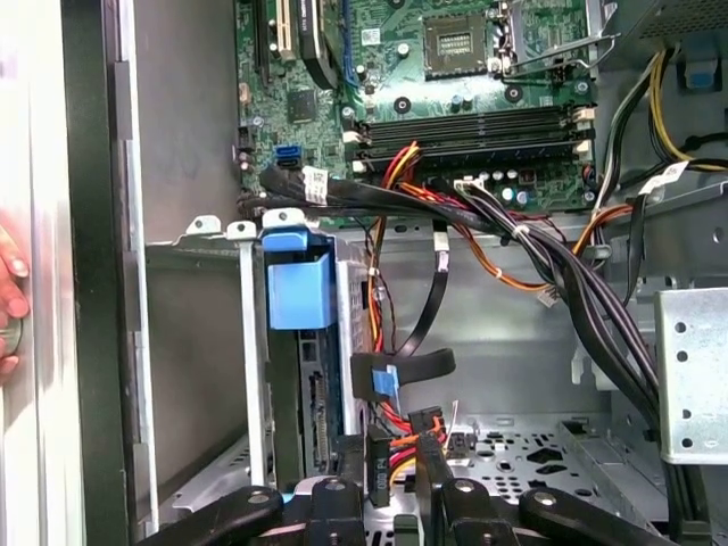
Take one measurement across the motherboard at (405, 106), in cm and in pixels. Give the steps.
True span ≈ 23.9 cm
Edges: (240, 106), (592, 106)
Span in pixels = 592 − 240 = 352 px
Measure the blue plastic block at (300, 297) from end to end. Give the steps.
True span ≈ 2.6 cm
Edges: (298, 263), (303, 329)
Span in pixels = √((303 − 298)² + (329 − 263)²) = 66 px
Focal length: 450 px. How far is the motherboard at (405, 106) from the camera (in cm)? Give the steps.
Distance from the camera = focal length × true span / span in pixels = 450 × 23.9 / 352 = 30.6 cm
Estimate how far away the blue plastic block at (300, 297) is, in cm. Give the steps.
Distance from the camera = focal length × true span / span in pixels = 450 × 2.6 / 66 = 17.7 cm
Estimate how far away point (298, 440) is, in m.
0.184
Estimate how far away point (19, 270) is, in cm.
36.9
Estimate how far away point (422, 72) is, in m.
0.309
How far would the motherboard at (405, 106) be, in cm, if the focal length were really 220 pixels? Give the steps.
Distance from the camera = focal length × true span / span in pixels = 220 × 23.9 / 352 = 14.9 cm
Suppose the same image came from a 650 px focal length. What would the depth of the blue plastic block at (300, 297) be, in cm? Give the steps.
Distance from the camera = focal length × true span / span in pixels = 650 × 2.6 / 66 = 25.6 cm
